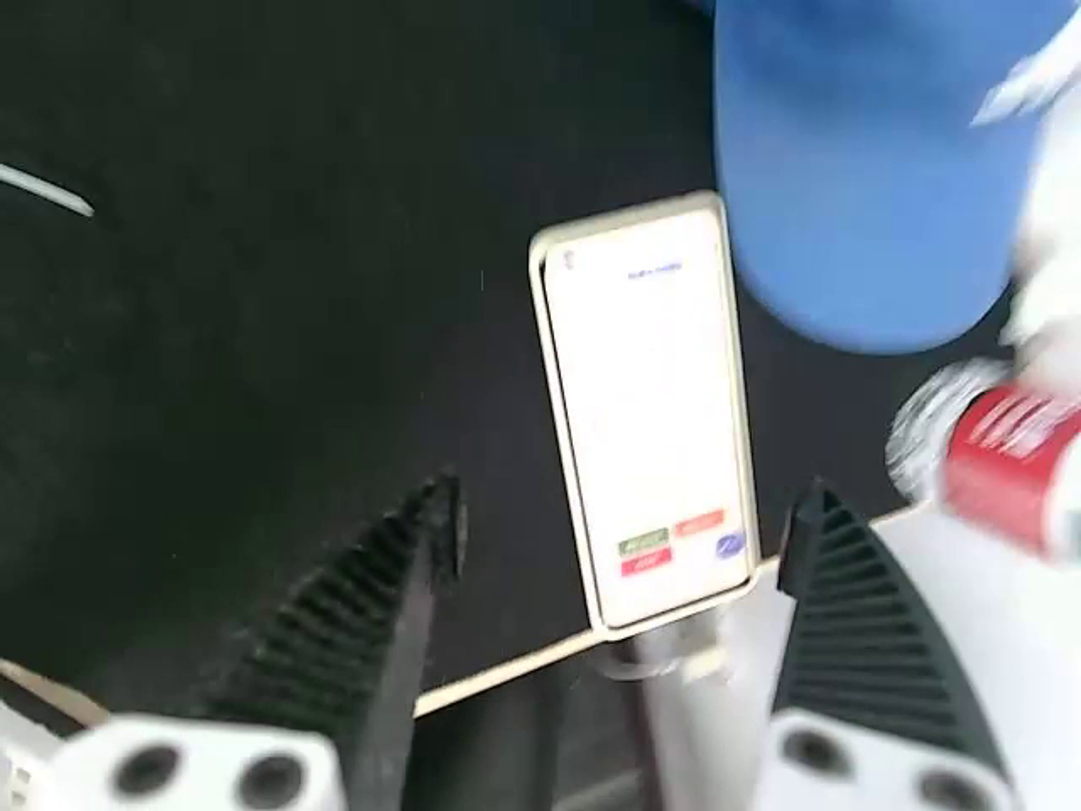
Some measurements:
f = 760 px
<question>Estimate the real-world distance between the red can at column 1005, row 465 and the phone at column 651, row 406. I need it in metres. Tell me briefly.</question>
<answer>Just about 0.134 m.</answer>
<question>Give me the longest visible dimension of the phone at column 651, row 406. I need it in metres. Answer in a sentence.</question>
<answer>I make the phone at column 651, row 406 about 0.173 m.</answer>
